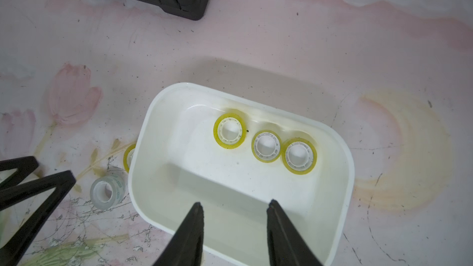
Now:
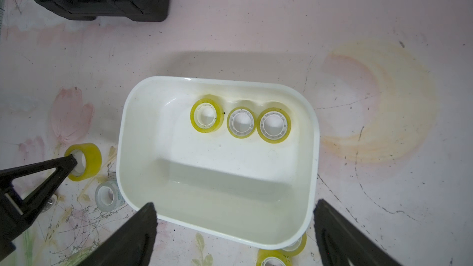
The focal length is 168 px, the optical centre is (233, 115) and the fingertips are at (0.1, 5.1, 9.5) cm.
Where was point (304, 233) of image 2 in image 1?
out of view
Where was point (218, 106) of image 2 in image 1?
[244, 123]
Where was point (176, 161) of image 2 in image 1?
[188, 169]
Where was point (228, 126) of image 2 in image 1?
[252, 147]
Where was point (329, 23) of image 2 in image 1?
[366, 66]
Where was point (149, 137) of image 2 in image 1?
[164, 140]
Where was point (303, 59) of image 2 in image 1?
[335, 95]
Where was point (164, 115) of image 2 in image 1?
[182, 119]
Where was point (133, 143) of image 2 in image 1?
[149, 145]
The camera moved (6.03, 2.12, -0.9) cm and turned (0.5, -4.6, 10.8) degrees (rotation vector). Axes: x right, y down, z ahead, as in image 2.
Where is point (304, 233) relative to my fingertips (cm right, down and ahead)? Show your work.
Match in image 1: out of view, so can't triangulate
Depth ≈ 21.7 cm
Right of the camera ≈ 9.2 cm
Down from the camera ≈ 14.3 cm
From the fingertips = (right, down, depth) − fingertips = (9.2, 14.3, 21.7) − (0.1, 5.1, 9.5) = (9.1, 9.2, 12.2) cm
Is that point where the fingertips would close? no
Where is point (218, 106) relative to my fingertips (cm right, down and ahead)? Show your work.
Match in image 1: (244, 123)
Lens distortion: small
With the camera's turn undone = (244, 123) rotated by (-0.5, 4.6, -10.8) degrees = (259, 121)
Disparity in x = 259 − 218 = 41 px
Pixels from centre = 259 − 233 = 26 px
Depth = (focal length × move right − pixels from centre × move ahead) / disparity = (168 × 6.03 − 26 × (-0.9)) / 41 = (1013.04 − (-23.4)) / 41 = 1036.44 / 41 = 25.3 cm
Right of the camera ≈ -2.2 cm
Down from the camera ≈ -1.2 cm
From the fingertips = (right, down, depth) − fingertips = (-2.2, -1.2, 25.3) − (0.1, 5.1, 9.5) = (-2.3, -6.3, 15.8) cm
Is that point where the fingertips would close? no
